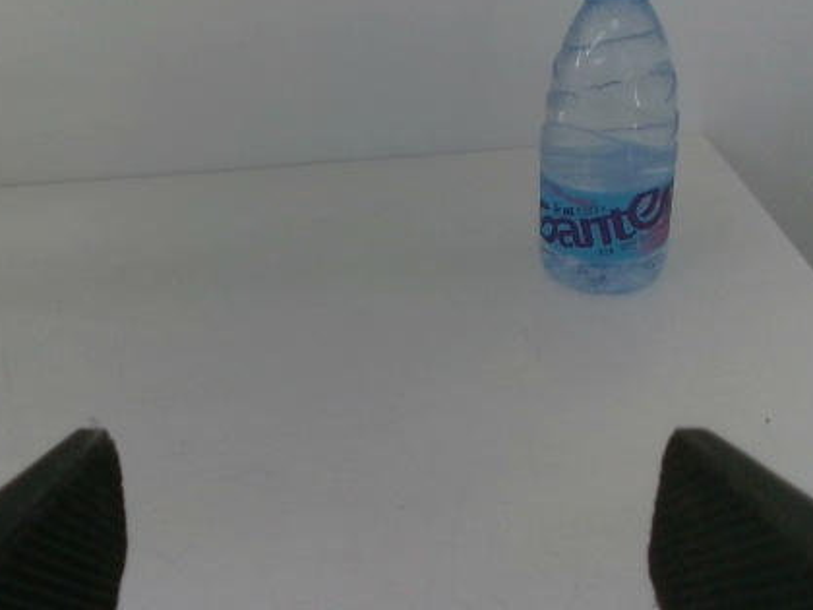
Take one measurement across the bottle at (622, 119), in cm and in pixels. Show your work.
Physical size ≈ 5.9 cm
Edge pixels: (546, 119), (676, 119)
Size in the image = 676 - 546 = 130 px
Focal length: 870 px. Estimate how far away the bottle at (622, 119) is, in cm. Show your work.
Distance from the camera = focal length · physical size / size in the image = 870 · 5.9 / 130 = 39.5 cm
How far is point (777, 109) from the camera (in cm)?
59.8
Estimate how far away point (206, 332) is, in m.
0.46
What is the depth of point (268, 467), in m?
0.37
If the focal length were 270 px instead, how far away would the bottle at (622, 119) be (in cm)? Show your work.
Distance from the camera = focal length · physical size / size in the image = 270 · 5.9 / 130 = 12.3 cm
